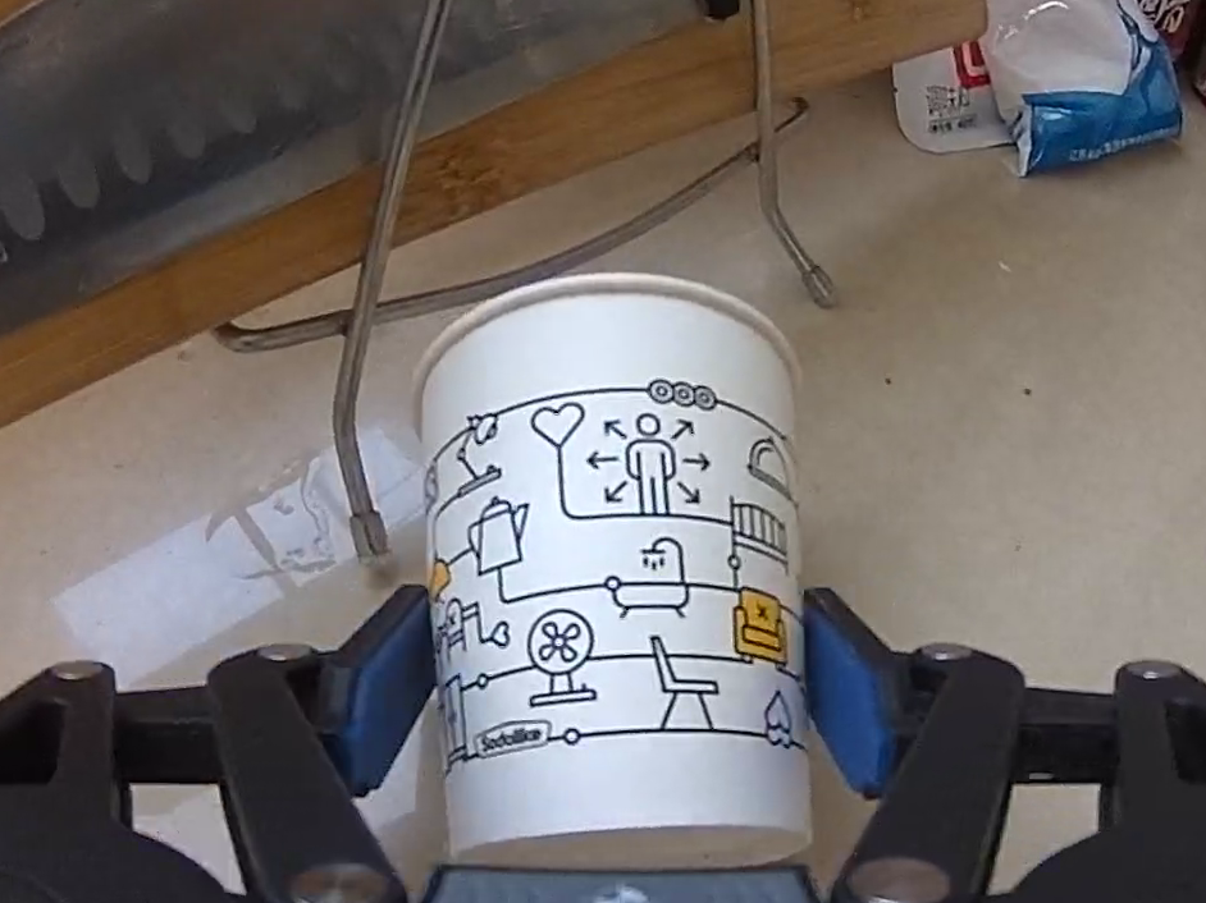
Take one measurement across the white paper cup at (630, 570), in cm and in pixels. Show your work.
Real size ≈ 5.2 cm
Edges: (431, 576), (798, 566)
Apparent size = √((798 - 431)² + (576 - 566)²) = 367 px
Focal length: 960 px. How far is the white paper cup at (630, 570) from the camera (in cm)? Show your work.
Distance from the camera = focal length × real size / apparent size = 960 × 5.2 / 367 = 13.6 cm
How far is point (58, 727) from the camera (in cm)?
7.8
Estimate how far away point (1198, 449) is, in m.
0.237
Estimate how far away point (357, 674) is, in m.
0.104
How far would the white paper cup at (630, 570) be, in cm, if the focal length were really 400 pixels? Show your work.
Distance from the camera = focal length × real size / apparent size = 400 × 5.2 / 367 = 5.7 cm
